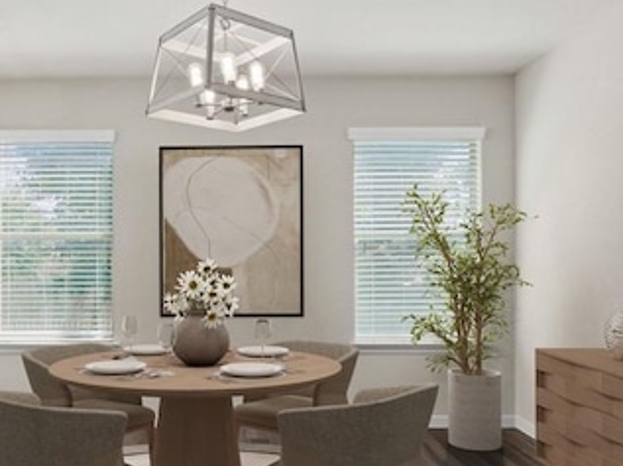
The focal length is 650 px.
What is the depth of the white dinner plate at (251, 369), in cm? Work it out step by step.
Edges: (220, 369), (283, 369)
Actual size ≈ 25.1 cm
Apparent size = 283 - 220 = 63 px
Depth = focal length · actual size / apparent size = 650 · 25.1 / 63 = 259.0 cm
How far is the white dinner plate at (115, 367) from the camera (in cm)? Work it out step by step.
Edges: (84, 370), (146, 364)
Actual size ≈ 25.4 cm
Apparent size = √((146 - 84)² + (370 - 364)²) = 62 px
Depth = focal length · actual size / apparent size = 650 · 25.4 / 62 = 266.3 cm
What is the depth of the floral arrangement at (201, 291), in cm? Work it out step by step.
Edges: (163, 298), (238, 298)
Actual size ≈ 32.5 cm
Apparent size = 238 - 163 = 75 px
Depth = focal length · actual size / apparent size = 650 · 32.5 / 75 = 281.7 cm
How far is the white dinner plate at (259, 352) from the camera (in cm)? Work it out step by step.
Edges: (236, 351), (289, 351)
Actual size ≈ 25.9 cm
Apparent size = 289 - 236 = 53 px
Depth = focal length · actual size / apparent size = 650 · 25.9 / 53 = 317.6 cm
